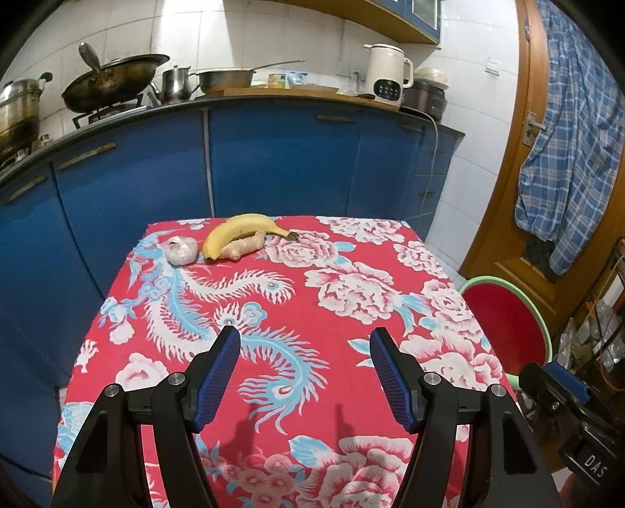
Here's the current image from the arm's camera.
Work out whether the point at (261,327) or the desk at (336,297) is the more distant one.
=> The desk at (336,297)
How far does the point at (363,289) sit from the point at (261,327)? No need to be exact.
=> Around 15cm
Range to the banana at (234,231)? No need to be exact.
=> Around 39cm
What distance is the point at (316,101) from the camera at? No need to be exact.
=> Around 53cm
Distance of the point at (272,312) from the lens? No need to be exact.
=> Around 29cm
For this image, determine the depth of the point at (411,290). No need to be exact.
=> Around 34cm
